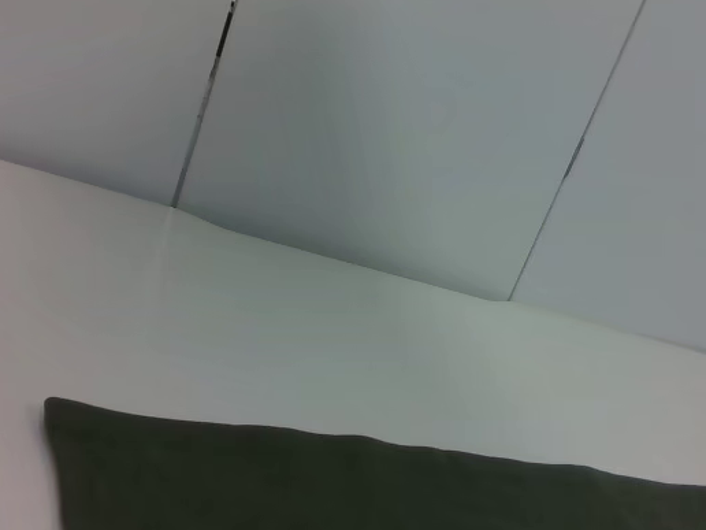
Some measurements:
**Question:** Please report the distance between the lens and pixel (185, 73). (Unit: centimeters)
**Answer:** 77.7 cm, roughly.

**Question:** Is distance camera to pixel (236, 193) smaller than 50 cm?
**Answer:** No

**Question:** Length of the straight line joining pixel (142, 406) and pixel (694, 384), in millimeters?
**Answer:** About 639 mm, straight-line.

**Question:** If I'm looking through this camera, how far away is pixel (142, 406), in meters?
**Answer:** Depth: 0.456 m.

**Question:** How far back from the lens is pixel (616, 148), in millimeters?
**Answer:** It's 896 mm away.

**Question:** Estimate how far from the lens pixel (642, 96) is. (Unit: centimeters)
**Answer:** It's 88.0 cm away.

